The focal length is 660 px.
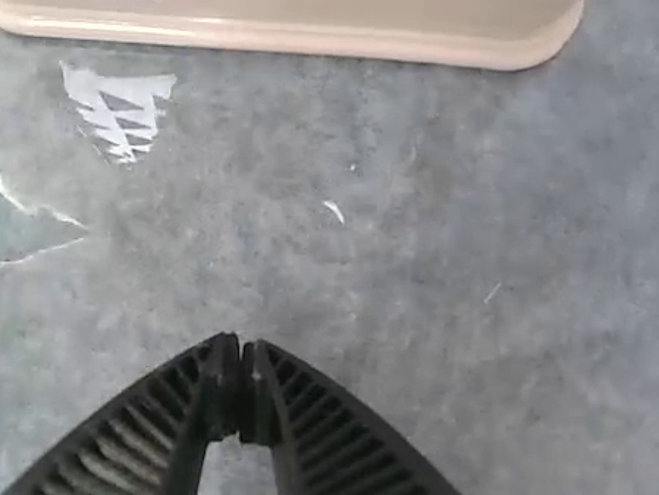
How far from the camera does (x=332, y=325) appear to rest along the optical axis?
0.150 metres

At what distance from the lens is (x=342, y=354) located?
14.9 cm

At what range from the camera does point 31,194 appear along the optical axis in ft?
0.502

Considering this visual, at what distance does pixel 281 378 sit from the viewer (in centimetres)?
12.1

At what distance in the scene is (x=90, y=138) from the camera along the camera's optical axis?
0.513ft

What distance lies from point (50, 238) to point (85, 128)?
0.091 ft

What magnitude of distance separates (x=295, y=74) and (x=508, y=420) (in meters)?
0.094

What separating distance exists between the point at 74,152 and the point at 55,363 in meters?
0.050

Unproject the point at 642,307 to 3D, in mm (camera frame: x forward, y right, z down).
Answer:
(154, 70, 14)

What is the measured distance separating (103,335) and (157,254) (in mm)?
22

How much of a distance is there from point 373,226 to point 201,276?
0.041m

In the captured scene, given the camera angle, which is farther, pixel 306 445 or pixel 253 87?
pixel 253 87

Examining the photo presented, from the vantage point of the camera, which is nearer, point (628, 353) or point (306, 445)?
point (306, 445)

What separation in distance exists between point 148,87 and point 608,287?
117 mm

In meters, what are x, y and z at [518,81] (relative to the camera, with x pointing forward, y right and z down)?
(0.163, 0.046, -0.040)

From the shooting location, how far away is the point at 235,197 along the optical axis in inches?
6.10

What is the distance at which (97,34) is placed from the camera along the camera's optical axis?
15.6cm

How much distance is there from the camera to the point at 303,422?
0.344 ft

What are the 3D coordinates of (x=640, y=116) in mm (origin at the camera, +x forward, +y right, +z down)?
(162, 74, -31)

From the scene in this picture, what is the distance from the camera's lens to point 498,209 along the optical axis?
15.7 centimetres
